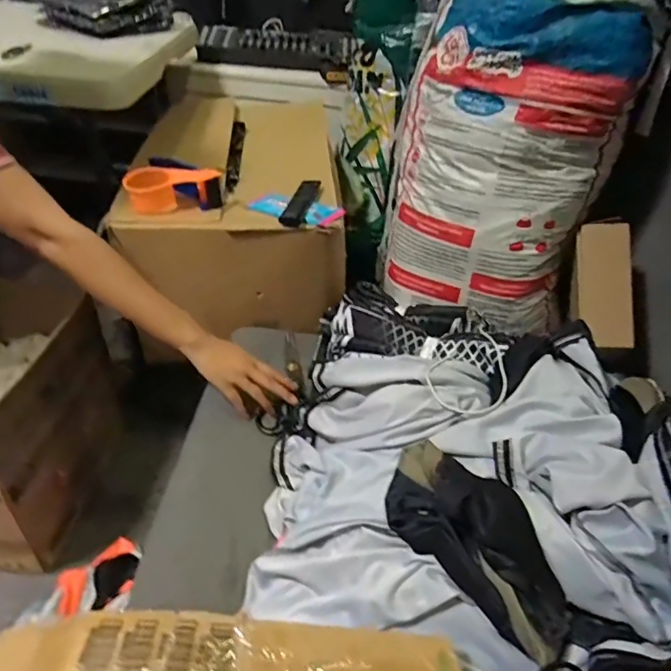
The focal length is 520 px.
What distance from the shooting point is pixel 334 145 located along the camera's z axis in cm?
116.9

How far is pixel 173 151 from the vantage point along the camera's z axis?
3.546 ft

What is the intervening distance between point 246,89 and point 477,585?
1.28 m

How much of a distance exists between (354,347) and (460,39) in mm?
467

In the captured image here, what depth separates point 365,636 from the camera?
0.46 metres

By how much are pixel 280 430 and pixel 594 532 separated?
424 millimetres

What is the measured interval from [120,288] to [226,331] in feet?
0.99

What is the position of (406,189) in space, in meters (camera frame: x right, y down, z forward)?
(0.121, -0.248, 0.879)

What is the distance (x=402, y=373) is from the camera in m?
0.66

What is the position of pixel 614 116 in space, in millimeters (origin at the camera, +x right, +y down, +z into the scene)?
(407, -319, 752)

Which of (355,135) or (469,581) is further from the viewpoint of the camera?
(355,135)

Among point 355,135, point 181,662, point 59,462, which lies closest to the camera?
point 181,662

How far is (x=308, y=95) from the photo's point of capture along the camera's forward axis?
1.31m

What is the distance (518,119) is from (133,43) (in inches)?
30.09

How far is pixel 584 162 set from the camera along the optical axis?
77.4 centimetres

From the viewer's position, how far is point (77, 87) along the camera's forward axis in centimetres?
85.5

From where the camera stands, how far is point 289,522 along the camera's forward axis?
0.63 metres

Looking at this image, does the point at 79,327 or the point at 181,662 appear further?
the point at 79,327

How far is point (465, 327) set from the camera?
2.691 ft

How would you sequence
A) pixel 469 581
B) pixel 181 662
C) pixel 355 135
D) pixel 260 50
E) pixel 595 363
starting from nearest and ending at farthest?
1. pixel 181 662
2. pixel 469 581
3. pixel 595 363
4. pixel 355 135
5. pixel 260 50

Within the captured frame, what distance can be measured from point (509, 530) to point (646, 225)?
685mm

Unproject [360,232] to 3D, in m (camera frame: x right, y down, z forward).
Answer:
(0.058, -0.238, 1.194)

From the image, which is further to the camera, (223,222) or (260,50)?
(260,50)
